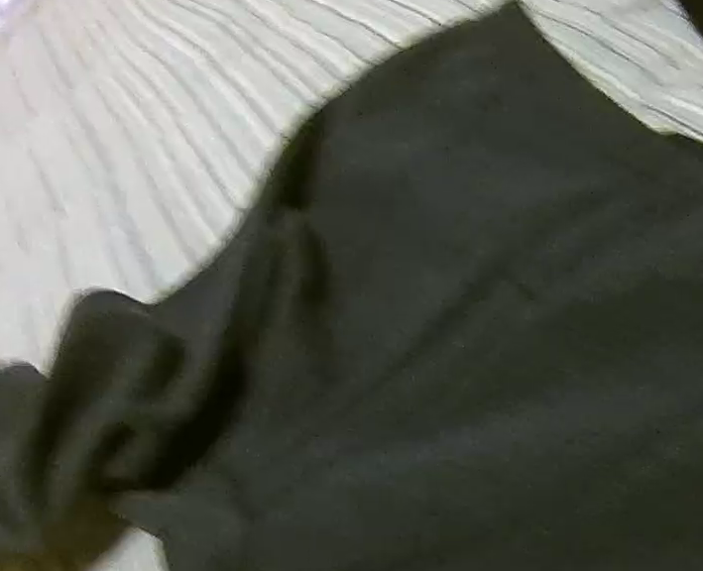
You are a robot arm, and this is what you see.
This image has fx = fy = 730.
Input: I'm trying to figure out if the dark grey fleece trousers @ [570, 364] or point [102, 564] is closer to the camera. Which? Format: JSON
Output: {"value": "dark grey fleece trousers @ [570, 364]"}
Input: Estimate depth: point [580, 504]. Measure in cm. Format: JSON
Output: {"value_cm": 22.1}
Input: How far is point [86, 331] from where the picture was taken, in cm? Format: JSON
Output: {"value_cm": 33.2}
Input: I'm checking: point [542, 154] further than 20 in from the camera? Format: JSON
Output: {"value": false}
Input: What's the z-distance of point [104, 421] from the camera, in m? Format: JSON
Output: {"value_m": 0.308}
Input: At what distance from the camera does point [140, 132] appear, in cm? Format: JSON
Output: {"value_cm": 53.3}
